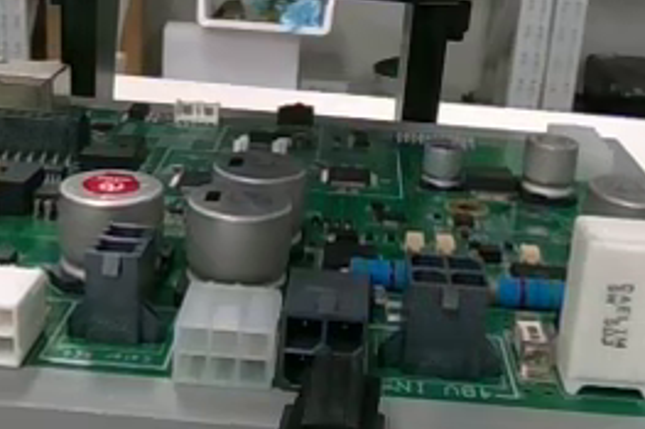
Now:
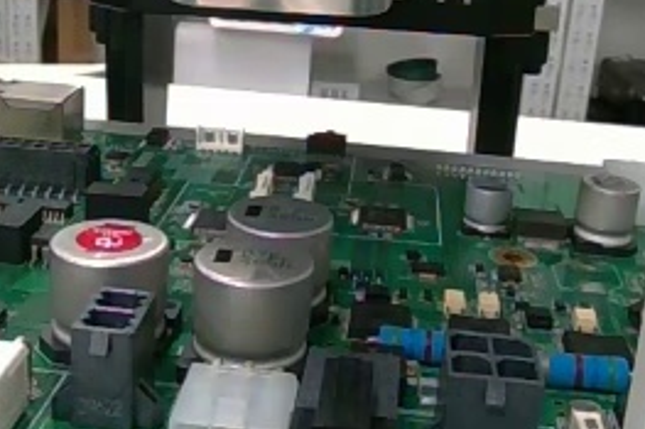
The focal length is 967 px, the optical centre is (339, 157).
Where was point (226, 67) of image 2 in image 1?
[216, 65]
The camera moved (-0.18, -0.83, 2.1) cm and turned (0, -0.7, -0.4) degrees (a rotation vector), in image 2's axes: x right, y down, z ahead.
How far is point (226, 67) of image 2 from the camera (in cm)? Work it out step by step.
Same point in image 1: (216, 65)
Lens distortion: small
With the camera's turn undone = (216, 65) rotated by (0, 0.7, 0.4) degrees = (229, 64)
Shift in x = 229 - 226 = 3 px, too small to triangulate
Estimated depth ≈ 257.2 cm
